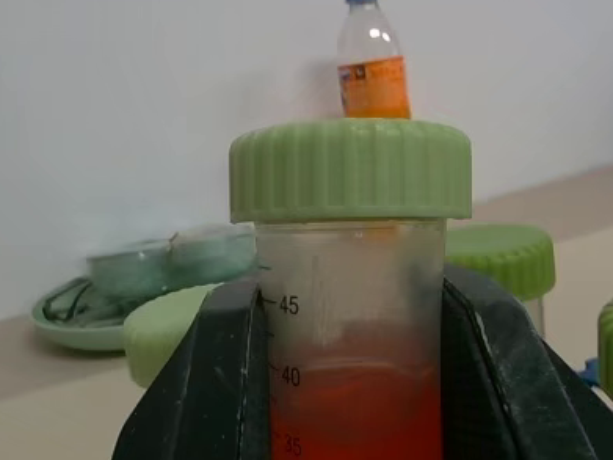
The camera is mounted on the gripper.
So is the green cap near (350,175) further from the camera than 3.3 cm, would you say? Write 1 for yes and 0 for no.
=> 1
